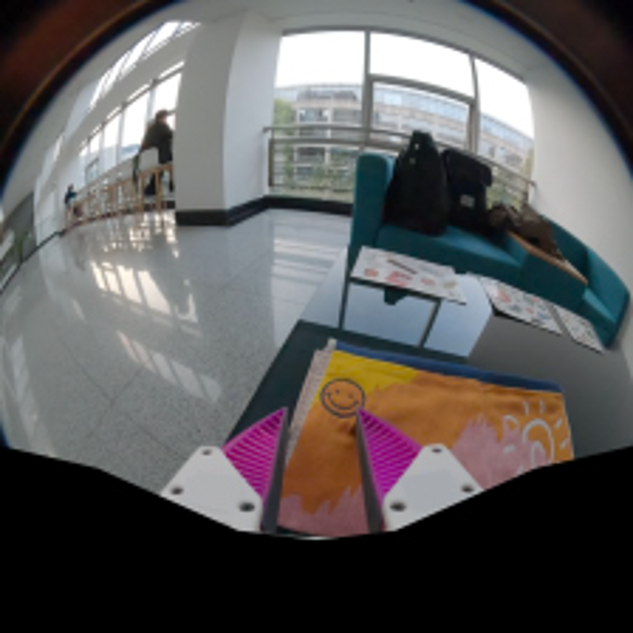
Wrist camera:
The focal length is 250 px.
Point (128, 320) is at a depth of 0.99 metres.
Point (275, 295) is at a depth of 1.23 metres.
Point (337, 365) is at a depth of 0.25 metres.
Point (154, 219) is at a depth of 2.66 metres.
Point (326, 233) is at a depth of 2.08 metres.
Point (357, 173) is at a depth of 0.72 metres.
